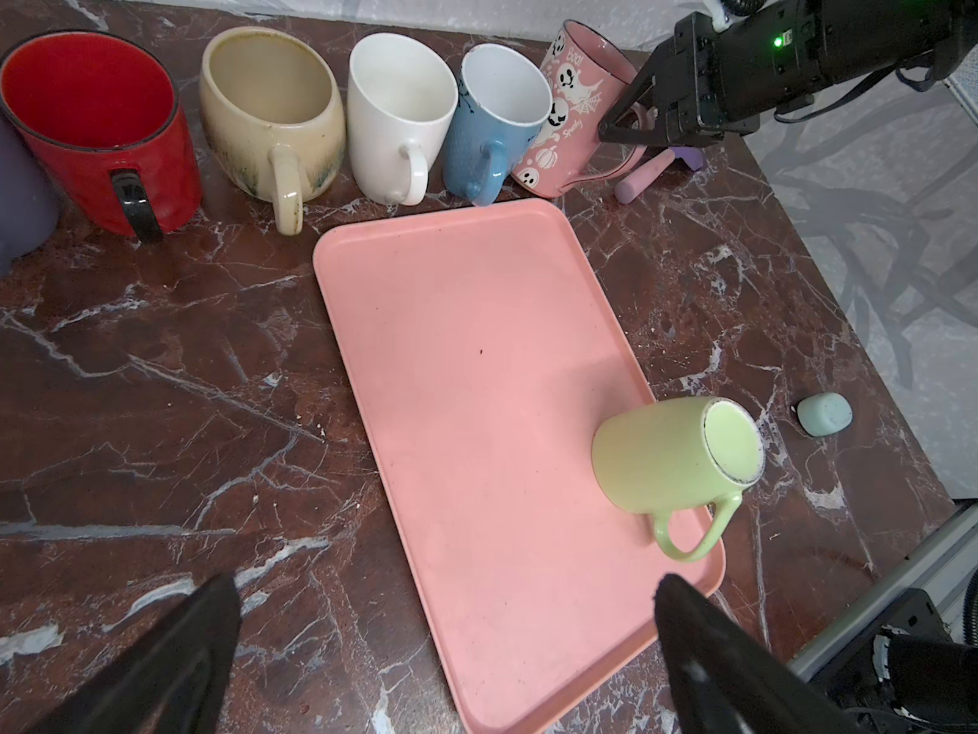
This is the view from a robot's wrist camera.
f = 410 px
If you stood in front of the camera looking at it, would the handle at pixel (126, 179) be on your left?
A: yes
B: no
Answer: B
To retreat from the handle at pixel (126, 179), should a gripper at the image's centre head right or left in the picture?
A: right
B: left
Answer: A
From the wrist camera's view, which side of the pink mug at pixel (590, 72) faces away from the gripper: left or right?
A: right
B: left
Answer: A
